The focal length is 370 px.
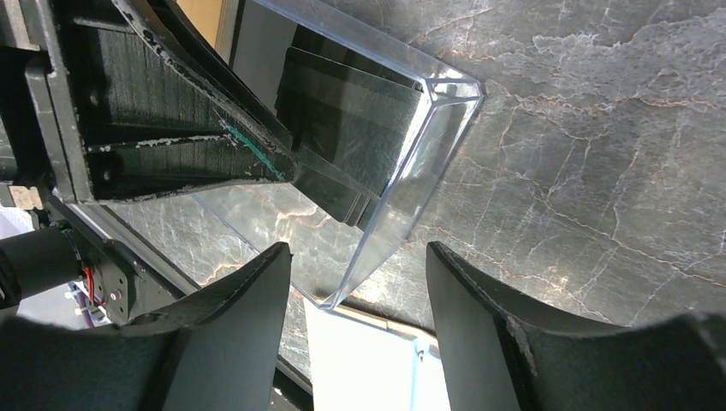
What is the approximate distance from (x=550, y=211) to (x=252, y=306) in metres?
0.121

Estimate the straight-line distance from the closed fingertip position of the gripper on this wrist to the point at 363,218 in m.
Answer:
0.051

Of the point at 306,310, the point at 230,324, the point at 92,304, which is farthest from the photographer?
the point at 92,304

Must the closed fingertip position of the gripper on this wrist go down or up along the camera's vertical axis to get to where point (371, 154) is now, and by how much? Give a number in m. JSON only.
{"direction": "up", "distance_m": 0.043}

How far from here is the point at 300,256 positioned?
234mm

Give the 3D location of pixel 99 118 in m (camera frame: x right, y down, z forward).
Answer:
(-0.089, -0.030, 0.125)

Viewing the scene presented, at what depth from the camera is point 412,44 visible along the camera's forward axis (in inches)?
6.32

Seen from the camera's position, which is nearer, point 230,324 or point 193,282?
point 230,324

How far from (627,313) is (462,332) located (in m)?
0.093

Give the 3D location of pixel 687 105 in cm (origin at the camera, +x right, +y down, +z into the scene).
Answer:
(10.6, -3.3, 11.9)

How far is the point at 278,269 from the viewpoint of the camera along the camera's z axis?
12.5 cm

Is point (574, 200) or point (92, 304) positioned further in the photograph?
point (92, 304)

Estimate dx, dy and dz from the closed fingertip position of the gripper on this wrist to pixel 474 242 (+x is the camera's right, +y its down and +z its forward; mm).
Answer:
(54, -1, 21)

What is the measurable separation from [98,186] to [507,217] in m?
0.161

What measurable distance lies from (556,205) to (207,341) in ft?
0.447

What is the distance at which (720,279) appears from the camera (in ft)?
0.418

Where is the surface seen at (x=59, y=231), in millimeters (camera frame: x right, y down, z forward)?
(-313, 25, 380)

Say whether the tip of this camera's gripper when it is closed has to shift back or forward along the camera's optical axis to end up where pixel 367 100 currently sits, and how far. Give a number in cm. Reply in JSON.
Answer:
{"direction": "forward", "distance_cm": 2.5}

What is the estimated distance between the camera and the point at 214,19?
0.688 feet

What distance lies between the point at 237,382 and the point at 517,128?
132mm

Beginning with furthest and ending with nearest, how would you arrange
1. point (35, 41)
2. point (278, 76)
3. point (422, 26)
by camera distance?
1. point (278, 76)
2. point (422, 26)
3. point (35, 41)

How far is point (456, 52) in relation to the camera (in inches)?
5.97

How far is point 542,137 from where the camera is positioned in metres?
0.144

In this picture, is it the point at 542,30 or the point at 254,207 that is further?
the point at 254,207

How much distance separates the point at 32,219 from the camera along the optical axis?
432 mm

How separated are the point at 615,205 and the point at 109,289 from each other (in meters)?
0.443

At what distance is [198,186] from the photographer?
15.1 cm
